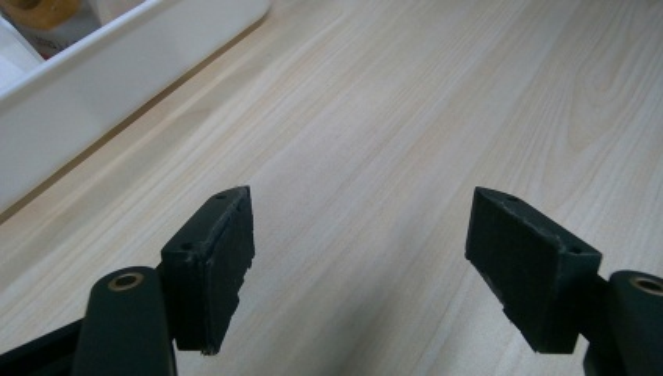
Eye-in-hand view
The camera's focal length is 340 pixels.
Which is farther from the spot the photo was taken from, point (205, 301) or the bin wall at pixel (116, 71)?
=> the bin wall at pixel (116, 71)
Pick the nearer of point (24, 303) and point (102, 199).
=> point (24, 303)
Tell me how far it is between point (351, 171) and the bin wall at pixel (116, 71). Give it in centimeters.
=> 11.5 cm
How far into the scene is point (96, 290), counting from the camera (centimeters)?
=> 6.4 cm
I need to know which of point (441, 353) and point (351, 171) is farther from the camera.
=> point (351, 171)
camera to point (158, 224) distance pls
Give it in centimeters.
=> 15.2 cm
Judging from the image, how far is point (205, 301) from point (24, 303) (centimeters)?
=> 12.1 cm
